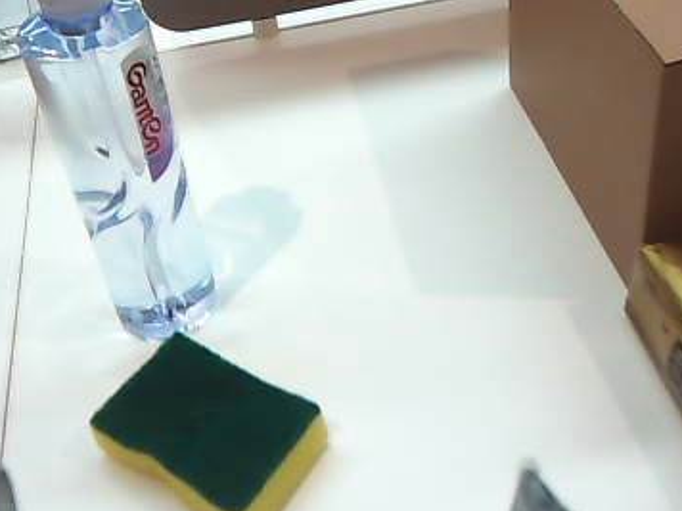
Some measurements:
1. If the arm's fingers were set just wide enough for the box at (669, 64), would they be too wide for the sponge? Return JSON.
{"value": "yes"}
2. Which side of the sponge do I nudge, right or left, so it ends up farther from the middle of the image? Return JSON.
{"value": "right"}
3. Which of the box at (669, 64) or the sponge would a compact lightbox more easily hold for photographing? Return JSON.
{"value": "the sponge"}
